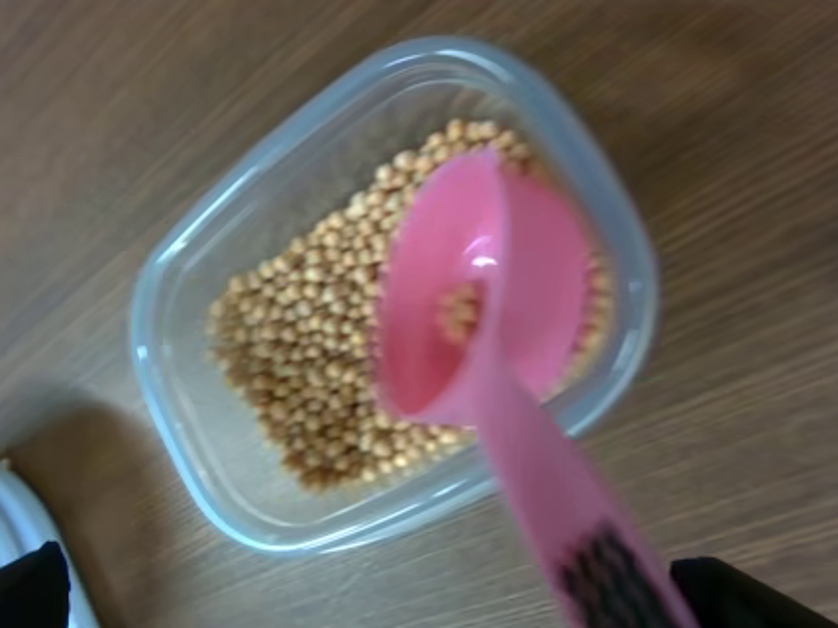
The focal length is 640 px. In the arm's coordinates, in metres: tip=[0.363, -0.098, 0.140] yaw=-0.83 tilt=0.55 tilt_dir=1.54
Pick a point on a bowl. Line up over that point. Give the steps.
Bowl: pixel (436, 79)
Going straight down, the gripper lands at: (545, 426)
Error right in the image ≈ -0.020 m
Error up in the image ≈ 0.105 m
Image right, in the arm's axes = (cos(yaw), sin(yaw)) = (cos(-0.83), sin(-0.83)) = (0.675, -0.738)
Image up, in the arm's axes = (-sin(yaw), cos(yaw)) = (0.738, 0.675)
Move = error right · image right + error up · image up = -0.020 · (0.675, -0.738) + 0.105 · (0.738, 0.675) = (0.064, 0.086) m
Target = tip + move = (0.363, -0.098) + (0.064, 0.086) = (0.427, -0.012) m
Length of the move = √(0.064² + 0.086²) = 0.107 m
Lined up already (within 0.02 m)? 0.107 ≥ 0.02, so no
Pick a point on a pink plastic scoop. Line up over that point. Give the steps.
Pink plastic scoop: pixel (489, 228)
Going straight down, the gripper lands at: (545, 426)
Error right in the image ≈ -0.011 m
Error up in the image ≈ 0.067 m
Image right, in the arm's axes = (cos(yaw), sin(yaw)) = (cos(-0.83), sin(-0.83)) = (0.675, -0.738)
Image up, in the arm's axes = (-sin(yaw), cos(yaw)) = (0.738, 0.675)
Move = error right · image right + error up · image up = -0.011 · (0.675, -0.738) + 0.067 · (0.738, 0.675) = (0.042, 0.053) m
Target = tip + move = (0.363, -0.098) + (0.042, 0.053) = (0.405, -0.045) m
Length of the move = √(0.042² + 0.053²) = 0.068 m
Lined up already (within 0.02 m)? 0.068 ≥ 0.02, so no
